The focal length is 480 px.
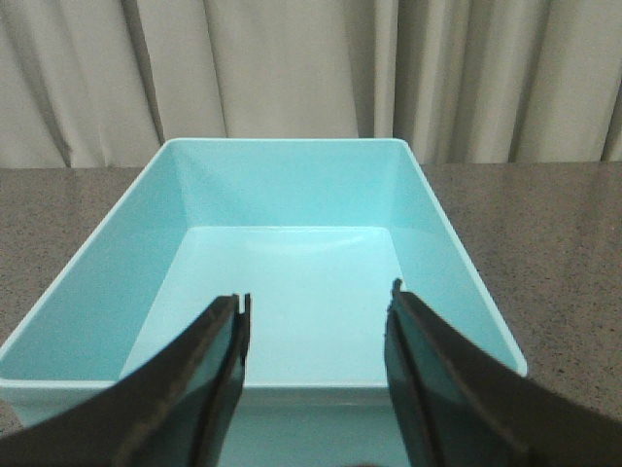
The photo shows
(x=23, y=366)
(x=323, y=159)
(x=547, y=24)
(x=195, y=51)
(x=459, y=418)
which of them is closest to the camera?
(x=459, y=418)

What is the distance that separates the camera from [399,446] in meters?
0.23

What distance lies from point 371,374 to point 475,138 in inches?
18.19

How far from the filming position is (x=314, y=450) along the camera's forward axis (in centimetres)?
23.0

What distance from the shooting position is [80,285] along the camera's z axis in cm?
28.6

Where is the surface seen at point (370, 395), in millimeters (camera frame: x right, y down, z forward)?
(25, 78, 204)

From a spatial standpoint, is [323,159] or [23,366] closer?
[23,366]

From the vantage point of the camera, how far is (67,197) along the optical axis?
58.7 cm

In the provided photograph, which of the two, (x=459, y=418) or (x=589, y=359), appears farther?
(x=589, y=359)

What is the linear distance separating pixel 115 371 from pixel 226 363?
266 millimetres

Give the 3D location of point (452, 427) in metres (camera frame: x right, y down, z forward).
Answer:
(0.022, 0.034, 0.077)

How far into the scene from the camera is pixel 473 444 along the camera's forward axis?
69 mm

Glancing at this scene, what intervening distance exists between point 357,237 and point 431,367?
0.41 m

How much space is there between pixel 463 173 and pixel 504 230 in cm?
15.6

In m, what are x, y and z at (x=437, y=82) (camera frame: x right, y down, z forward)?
(0.169, -0.174, 0.641)

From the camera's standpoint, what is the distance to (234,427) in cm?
22.0

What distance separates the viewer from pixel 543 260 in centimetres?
46.6

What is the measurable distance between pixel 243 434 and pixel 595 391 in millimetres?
246

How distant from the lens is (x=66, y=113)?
62.6 cm

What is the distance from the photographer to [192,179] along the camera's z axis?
48.7cm

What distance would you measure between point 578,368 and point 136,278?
333 millimetres

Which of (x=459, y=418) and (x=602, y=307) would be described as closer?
(x=459, y=418)

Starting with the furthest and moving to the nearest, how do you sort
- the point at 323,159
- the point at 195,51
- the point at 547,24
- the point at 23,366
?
1. the point at 547,24
2. the point at 195,51
3. the point at 323,159
4. the point at 23,366
